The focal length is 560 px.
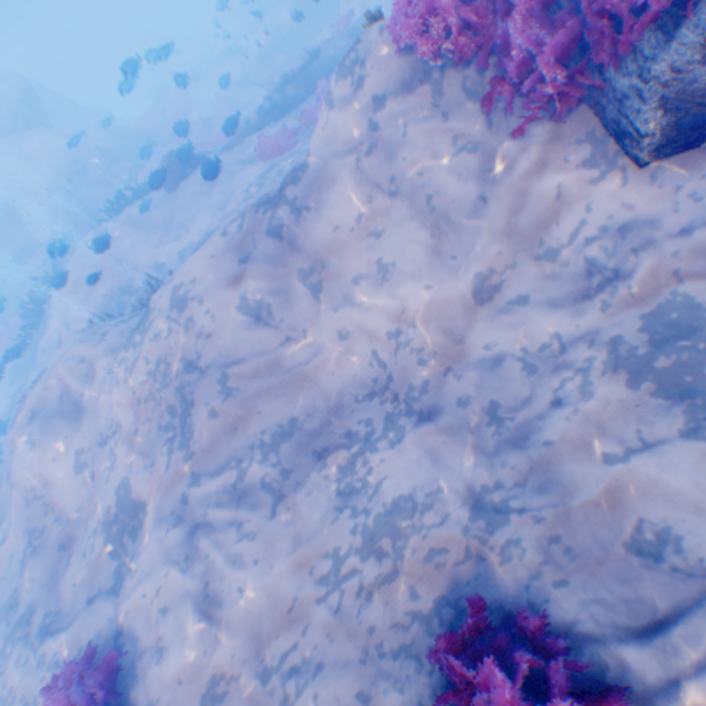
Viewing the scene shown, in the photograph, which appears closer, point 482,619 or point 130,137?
point 482,619

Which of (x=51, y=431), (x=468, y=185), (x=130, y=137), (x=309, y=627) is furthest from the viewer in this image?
(x=130, y=137)

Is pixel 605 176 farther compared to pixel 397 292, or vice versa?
pixel 397 292

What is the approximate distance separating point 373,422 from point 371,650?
255 centimetres

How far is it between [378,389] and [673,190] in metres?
3.87

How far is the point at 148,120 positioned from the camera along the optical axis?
3429 centimetres

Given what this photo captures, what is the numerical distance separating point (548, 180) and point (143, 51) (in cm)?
5731

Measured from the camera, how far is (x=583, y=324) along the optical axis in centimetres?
570

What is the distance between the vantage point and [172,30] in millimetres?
67650

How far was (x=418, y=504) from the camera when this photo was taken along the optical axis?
559cm

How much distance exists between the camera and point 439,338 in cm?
655

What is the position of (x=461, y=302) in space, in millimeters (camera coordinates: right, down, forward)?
(1286, -576, 6551)

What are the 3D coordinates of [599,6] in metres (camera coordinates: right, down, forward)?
(2.45, -3.40, 5.55)

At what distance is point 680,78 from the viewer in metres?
5.18

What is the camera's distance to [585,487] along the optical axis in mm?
4757

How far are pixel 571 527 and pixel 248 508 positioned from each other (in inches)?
150

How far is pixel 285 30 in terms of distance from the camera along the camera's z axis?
33046 millimetres

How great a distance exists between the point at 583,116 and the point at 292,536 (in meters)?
5.75

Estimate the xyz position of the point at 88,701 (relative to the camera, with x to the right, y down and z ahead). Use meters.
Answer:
(-3.13, 4.17, 6.72)

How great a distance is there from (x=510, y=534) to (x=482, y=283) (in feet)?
9.61

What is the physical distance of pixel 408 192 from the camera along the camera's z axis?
709 cm

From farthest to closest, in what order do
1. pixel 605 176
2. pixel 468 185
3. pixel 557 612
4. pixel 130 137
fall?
pixel 130 137 > pixel 468 185 > pixel 605 176 > pixel 557 612

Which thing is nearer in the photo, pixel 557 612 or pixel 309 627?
pixel 557 612
